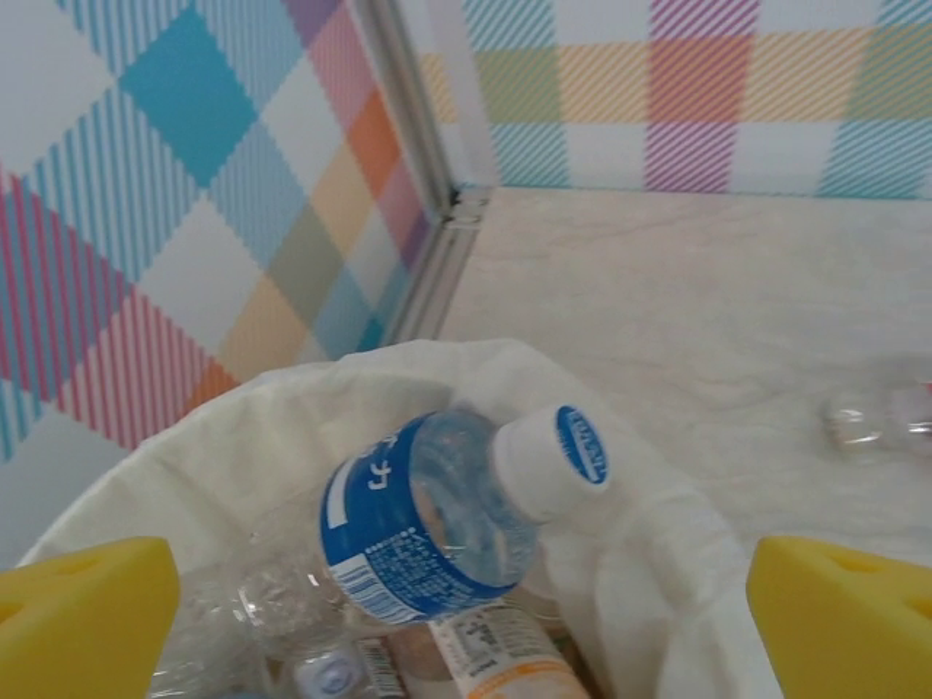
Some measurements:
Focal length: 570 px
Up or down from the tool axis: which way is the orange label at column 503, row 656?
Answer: down
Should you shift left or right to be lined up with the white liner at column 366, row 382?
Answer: left
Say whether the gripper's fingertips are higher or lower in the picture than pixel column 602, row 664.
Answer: higher
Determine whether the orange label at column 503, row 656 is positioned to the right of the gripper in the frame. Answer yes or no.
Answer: yes
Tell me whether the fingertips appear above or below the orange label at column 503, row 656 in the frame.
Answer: above
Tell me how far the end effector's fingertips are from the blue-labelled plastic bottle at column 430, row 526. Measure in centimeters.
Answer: ~8 centimeters
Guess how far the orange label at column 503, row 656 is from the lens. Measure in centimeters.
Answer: ~20 centimeters
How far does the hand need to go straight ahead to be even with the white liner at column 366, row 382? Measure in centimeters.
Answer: ~13 centimeters
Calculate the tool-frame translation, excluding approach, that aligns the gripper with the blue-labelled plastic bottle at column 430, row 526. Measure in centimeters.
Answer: left 1 centimeter, down 5 centimeters
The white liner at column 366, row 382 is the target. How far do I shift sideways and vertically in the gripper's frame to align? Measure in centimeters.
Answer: left 4 centimeters and down 4 centimeters
